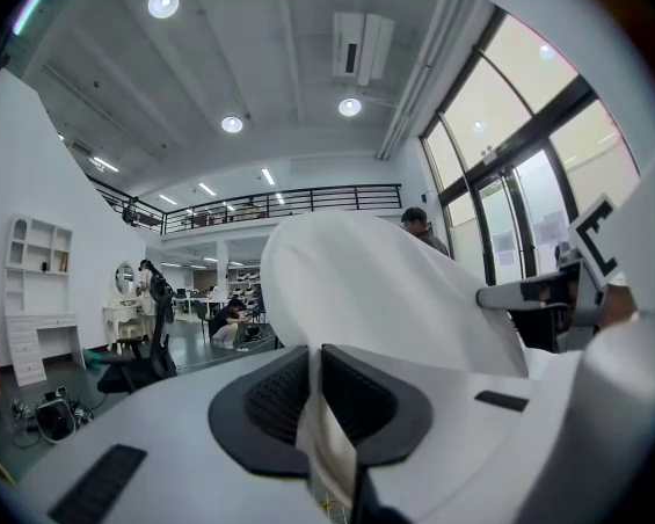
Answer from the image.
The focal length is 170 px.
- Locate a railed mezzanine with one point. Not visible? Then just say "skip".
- (292,199)
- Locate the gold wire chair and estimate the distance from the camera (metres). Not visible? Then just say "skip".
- skip
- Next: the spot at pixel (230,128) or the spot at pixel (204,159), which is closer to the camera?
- The spot at pixel (230,128).
